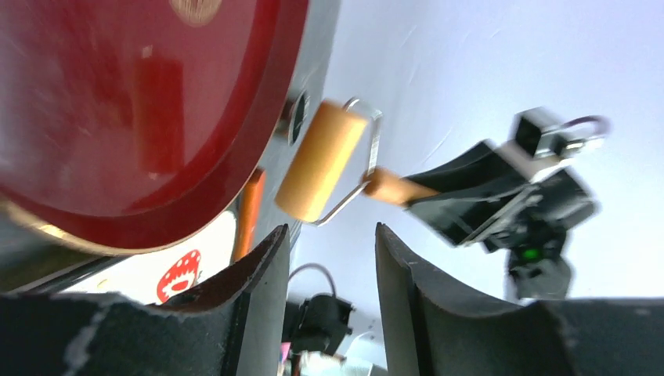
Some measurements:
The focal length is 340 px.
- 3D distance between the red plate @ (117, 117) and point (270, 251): 9.3 cm
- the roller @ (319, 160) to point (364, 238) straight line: 59.9 cm
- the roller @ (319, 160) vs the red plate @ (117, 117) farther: the roller
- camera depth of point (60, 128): 11.7 cm
